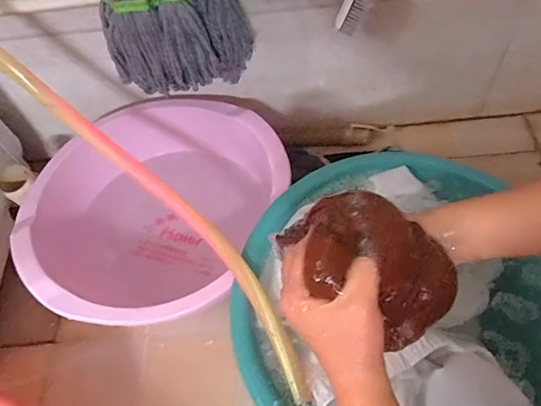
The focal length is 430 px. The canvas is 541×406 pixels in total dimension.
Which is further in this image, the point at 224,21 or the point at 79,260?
the point at 79,260

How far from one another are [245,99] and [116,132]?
0.238 meters

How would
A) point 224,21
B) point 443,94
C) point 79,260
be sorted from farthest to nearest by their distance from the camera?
point 443,94
point 79,260
point 224,21

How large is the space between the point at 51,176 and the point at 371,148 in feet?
1.885

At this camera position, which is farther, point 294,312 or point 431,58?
point 431,58

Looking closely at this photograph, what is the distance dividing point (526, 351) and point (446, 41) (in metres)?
0.519

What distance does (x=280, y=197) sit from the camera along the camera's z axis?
0.608m

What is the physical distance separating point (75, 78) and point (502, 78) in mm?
782

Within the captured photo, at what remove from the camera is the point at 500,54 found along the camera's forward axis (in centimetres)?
76.5

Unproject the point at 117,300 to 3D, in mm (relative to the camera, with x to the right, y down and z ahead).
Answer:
(-226, 145, 652)

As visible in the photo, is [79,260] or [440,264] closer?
[440,264]

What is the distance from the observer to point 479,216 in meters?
0.363

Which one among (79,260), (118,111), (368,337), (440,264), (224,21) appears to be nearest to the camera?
(368,337)

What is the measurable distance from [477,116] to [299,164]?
0.390 meters

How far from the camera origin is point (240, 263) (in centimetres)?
53.4

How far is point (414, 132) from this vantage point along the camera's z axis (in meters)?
0.854

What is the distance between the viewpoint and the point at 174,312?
552 millimetres

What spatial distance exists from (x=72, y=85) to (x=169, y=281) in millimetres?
377

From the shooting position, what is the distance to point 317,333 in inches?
12.25

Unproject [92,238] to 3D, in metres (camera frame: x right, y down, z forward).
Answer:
(-0.281, 0.057, 0.700)

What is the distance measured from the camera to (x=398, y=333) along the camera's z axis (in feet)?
1.070

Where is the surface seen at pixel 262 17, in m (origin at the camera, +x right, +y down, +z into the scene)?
(-0.012, -0.291, 0.674)

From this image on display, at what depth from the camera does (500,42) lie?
2.438 ft
